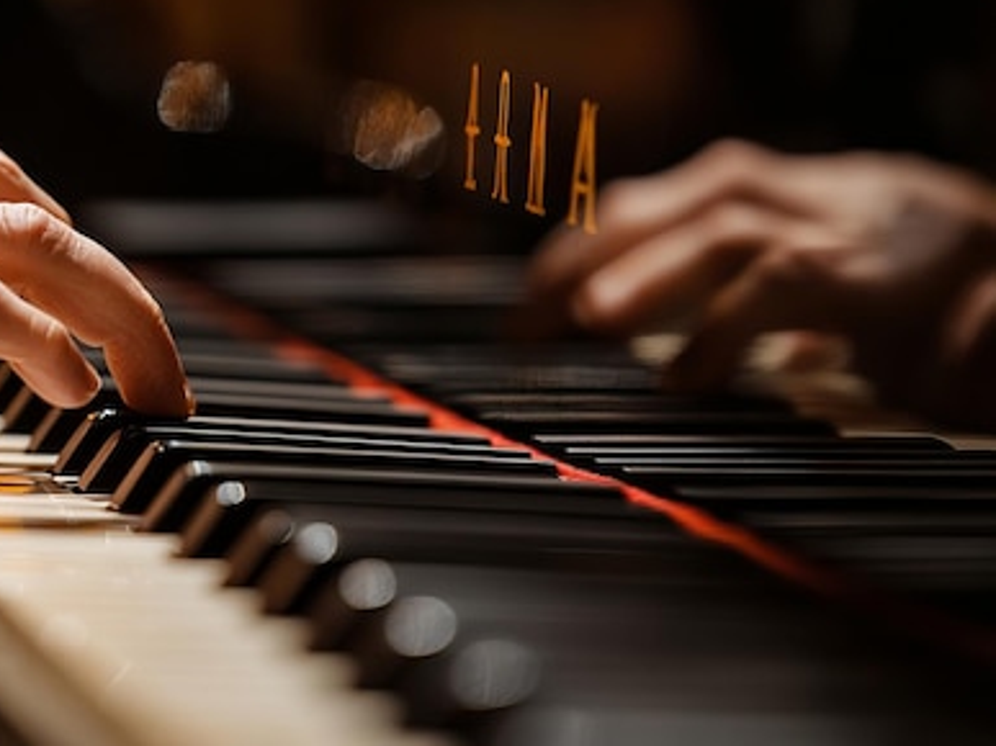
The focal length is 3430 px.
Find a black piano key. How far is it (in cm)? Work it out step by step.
Pixel: (297, 454)
Endpoints: (81, 479), (549, 464)
Size in pixels = √((549 − 81)² + (479 − 464)²) = 468 px
Actual size ≈ 8.8 cm
Distance = focal length × actual size / size in pixels = 3430 × 8.8 / 468 = 64.5 cm
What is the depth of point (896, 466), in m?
0.599
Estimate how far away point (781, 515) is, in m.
0.596
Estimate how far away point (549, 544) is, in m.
0.586
